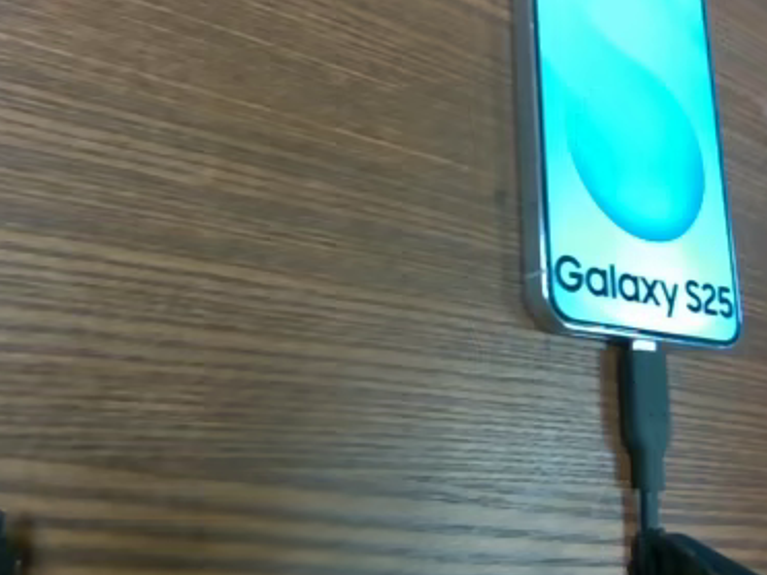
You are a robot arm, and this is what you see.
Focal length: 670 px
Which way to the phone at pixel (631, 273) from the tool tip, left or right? Right.
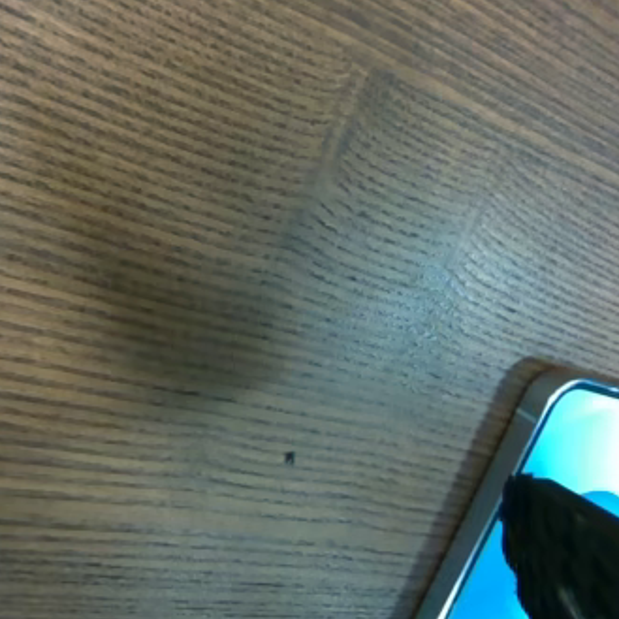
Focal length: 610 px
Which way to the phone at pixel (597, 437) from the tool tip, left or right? Right.
